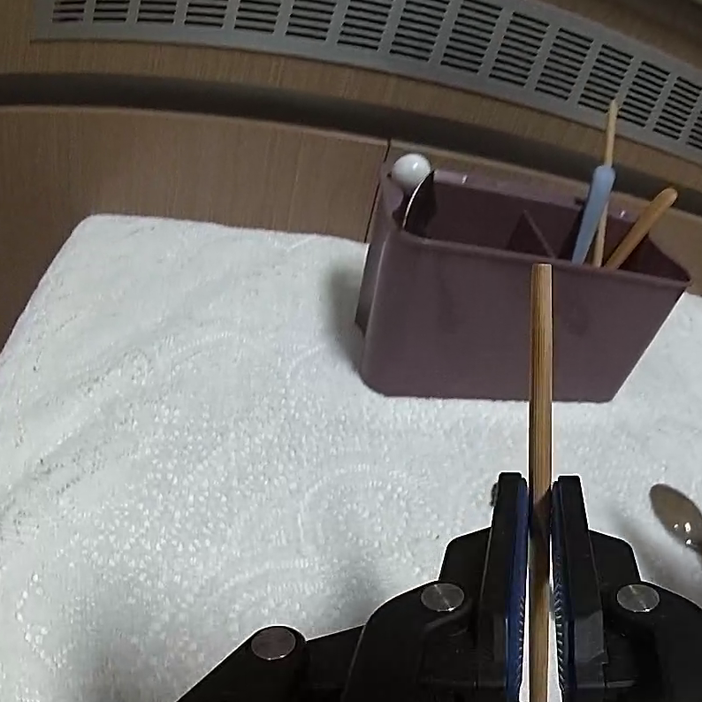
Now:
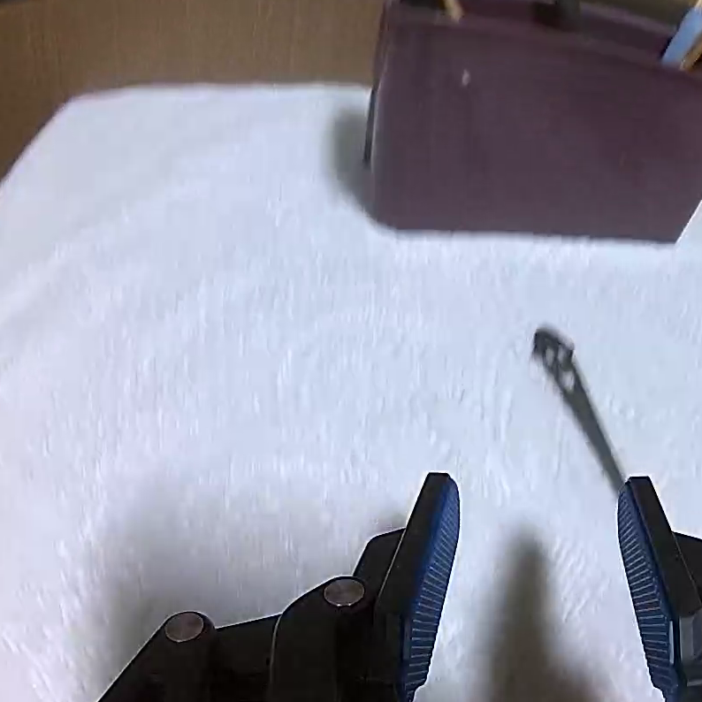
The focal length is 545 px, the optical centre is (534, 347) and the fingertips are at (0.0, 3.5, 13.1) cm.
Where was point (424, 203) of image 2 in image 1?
[408, 375]
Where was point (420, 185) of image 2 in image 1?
[406, 363]
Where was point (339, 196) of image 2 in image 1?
[338, 359]
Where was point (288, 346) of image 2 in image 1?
[304, 490]
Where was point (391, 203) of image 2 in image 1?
[381, 374]
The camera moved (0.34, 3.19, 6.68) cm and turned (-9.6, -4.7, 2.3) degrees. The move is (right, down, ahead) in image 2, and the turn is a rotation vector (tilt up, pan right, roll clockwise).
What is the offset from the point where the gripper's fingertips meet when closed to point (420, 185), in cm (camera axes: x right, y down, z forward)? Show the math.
Match in image 1: (406, 363)
Lens distortion: too large to triangulate
Estimated depth: about 23.0 cm
Right of the camera: about -5.1 cm
Down from the camera: about -7.2 cm
Offset = (right, down, depth) - fingertips = (-5.1, -7.2, 23.0) - (0.0, 3.5, 13.1) = (-5.1, -10.7, 9.9) cm
Between the fingers? no
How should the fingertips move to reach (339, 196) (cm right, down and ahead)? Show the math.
Match in image 1: (338, 359)
Lens distortion: too large to triangulate
Estimated depth: about 25.1 cm
Right of the camera: about -9.7 cm
Down from the camera: about -7.5 cm
Offset = (right, down, depth) - fingertips = (-9.7, -7.5, 25.1) - (0.0, 3.5, 13.1) = (-9.7, -11.0, 12.0) cm
Between the fingers? no
